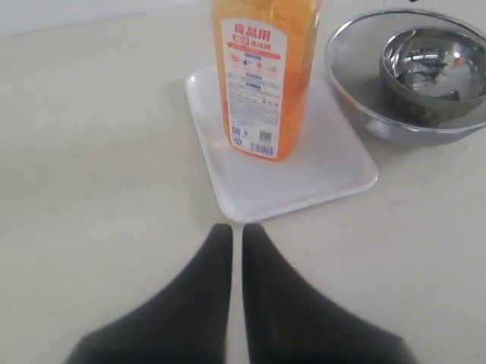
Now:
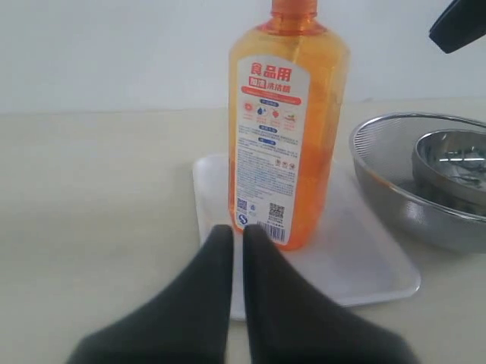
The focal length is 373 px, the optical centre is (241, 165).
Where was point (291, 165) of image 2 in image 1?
[275, 104]
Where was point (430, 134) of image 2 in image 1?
[397, 35]
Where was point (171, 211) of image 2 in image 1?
[174, 135]
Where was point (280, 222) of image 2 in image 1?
[269, 143]
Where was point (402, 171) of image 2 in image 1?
[372, 70]
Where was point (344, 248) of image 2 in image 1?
[321, 152]
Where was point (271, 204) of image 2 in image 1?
[261, 131]
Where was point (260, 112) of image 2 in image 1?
[245, 63]
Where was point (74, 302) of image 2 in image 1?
[120, 224]
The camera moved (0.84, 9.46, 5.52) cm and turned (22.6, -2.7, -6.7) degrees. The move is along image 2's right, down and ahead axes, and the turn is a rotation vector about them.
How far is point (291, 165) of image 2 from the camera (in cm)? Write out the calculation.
Match in image 1: (275, 104)
Lens distortion: small
Without the rotation = (275, 104) rotated by (-22.6, 2.7, 6.7) degrees = (292, 259)
Parallax in y = 259 - 165 = 94 px
Pixels from centre = 259 - 165 = 94 px
Depth = (focal length · move down - pixels from centre · move ahead) / parallax = (373 · 9.46 - 94 · 5.52) / 94 = (3528.58 - 518.88) / 94 = 3009.7 / 94 = 32.0 cm
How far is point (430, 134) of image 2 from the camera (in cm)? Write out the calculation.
Match in image 1: (397, 35)
Lens distortion: small
Without the rotation = (397, 35) rotated by (-22.6, 2.7, 6.7) degrees = (416, 205)
Parallax in y = 205 - 134 = 71 px
Pixels from centre = 205 - 165 = 40 px
Depth = (focal length · move down - pixels from centre · move ahead) / parallax = (373 · 9.46 - 40 · 5.52) / 71 = (3528.58 - 220.8) / 71 = 3307.78 / 71 = 46.6 cm
